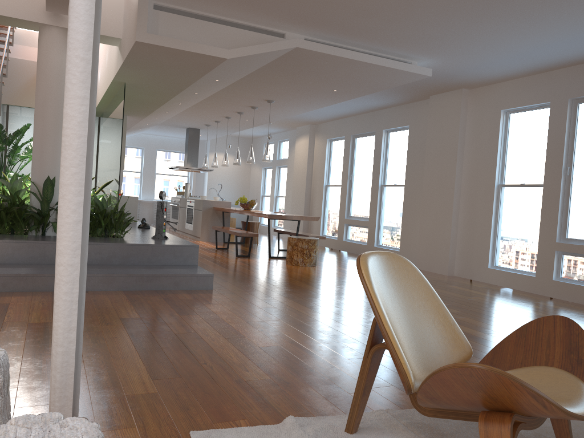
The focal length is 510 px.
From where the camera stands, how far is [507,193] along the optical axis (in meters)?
6.70

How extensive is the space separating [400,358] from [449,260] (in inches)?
238

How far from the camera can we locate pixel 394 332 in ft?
5.51

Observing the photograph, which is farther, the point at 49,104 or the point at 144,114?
the point at 144,114

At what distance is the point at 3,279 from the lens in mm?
4163

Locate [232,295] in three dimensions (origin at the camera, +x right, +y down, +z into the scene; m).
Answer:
(-0.56, 0.71, 4.73)

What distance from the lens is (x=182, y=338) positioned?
319cm

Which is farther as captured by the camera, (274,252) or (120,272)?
(274,252)

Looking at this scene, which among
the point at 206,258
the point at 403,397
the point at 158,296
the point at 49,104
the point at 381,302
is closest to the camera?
the point at 381,302

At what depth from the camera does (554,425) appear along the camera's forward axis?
186cm

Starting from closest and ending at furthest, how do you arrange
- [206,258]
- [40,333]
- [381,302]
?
[381,302] < [40,333] < [206,258]

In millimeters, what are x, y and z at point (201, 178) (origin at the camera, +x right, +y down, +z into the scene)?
(-2687, -1205, 14940)

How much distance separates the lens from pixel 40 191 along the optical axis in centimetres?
536

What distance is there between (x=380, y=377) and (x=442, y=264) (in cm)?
505

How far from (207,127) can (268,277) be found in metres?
6.78

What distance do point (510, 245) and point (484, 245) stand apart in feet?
1.20

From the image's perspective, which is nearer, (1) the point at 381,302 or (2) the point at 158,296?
(1) the point at 381,302

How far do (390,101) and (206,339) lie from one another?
631 centimetres

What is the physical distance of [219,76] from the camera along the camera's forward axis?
6.08 meters

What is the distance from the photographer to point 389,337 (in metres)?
1.64

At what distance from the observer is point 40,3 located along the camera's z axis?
5.22 m

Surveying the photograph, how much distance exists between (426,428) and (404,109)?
7210 mm

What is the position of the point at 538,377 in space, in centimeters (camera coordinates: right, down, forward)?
(84, 54, 174)
